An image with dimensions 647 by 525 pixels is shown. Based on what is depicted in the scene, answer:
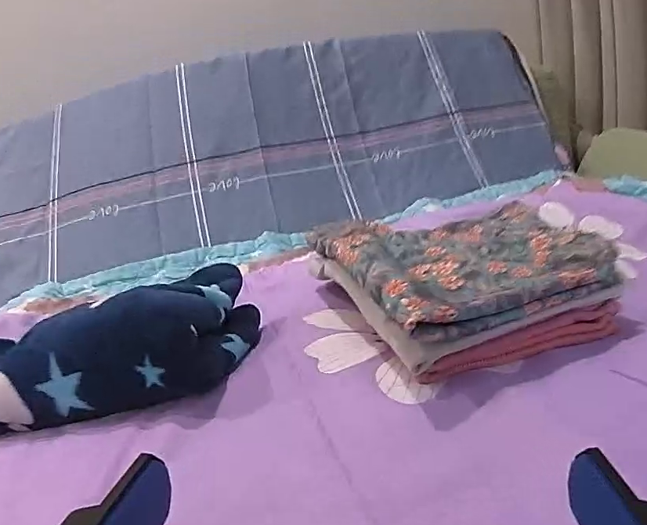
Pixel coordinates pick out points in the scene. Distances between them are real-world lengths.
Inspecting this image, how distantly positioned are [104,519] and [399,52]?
1235 mm

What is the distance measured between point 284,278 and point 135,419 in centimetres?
32.3

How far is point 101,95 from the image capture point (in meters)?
1.006

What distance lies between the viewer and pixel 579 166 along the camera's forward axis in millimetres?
1234

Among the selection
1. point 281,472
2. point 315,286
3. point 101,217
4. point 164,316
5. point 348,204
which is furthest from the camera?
point 348,204

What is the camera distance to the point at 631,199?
71.7cm

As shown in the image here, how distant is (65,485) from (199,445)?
0.112 meters

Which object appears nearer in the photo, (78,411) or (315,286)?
(78,411)

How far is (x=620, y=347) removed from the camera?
337mm

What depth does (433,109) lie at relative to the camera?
1106mm

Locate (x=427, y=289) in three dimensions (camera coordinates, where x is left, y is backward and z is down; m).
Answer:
(-0.078, -0.357, 0.020)

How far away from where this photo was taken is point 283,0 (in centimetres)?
118.3

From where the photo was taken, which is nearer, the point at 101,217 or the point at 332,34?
the point at 101,217

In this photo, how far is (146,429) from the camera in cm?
34.1

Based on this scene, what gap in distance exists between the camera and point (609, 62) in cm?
117.0

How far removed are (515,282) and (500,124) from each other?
0.873 meters

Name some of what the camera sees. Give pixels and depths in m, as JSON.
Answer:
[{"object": "purple flowered bedspread", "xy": [378, 515], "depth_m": 0.241}, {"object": "blue plaid cover", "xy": [253, 155], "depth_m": 0.998}]

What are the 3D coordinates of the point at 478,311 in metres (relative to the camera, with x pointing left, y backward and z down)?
(-0.109, -0.326, 0.033)
